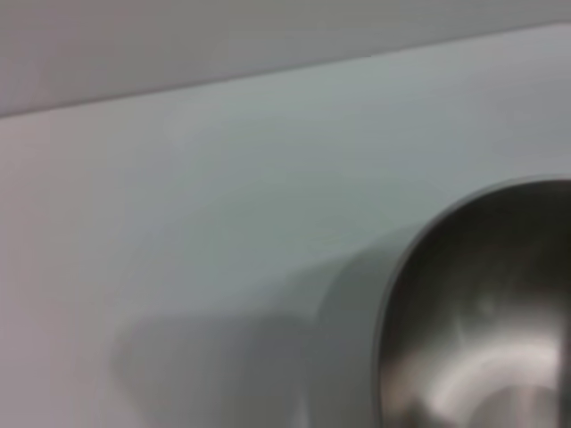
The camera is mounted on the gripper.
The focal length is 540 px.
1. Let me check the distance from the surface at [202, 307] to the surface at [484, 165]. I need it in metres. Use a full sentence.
The direct distance between the surface at [202, 307] and the surface at [484, 165] works out to 0.240 metres.
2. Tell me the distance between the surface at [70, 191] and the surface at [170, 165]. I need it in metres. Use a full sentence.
A string stretched from the surface at [70, 191] to the surface at [170, 165] would measure 0.072 metres.
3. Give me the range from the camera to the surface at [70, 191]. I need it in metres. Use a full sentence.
The distance from the camera to the surface at [70, 191] is 0.382 metres.
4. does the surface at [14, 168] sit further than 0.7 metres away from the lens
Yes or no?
no
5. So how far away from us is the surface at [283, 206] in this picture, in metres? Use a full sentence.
The range from the camera to the surface at [283, 206] is 0.384 metres.
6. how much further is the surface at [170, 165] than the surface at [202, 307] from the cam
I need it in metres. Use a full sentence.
Along the optical axis, the surface at [170, 165] is offset behind the surface at [202, 307] by 0.067 metres.
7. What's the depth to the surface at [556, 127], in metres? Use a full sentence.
From the lens, the surface at [556, 127] is about 0.448 metres away.
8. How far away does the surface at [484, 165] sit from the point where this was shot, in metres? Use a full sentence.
From the lens, the surface at [484, 165] is about 0.418 metres away.
